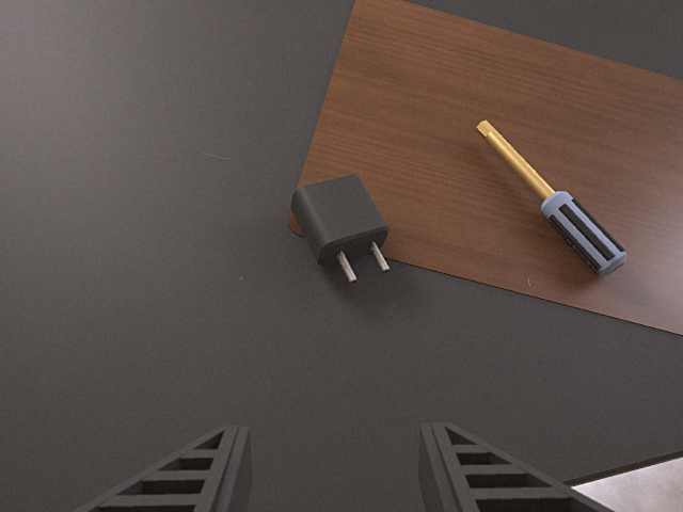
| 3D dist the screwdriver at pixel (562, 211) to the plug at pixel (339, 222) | 13.8 centimeters |
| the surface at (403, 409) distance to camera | 24.8 centimeters |
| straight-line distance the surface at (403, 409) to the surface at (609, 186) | 22.1 centimeters |
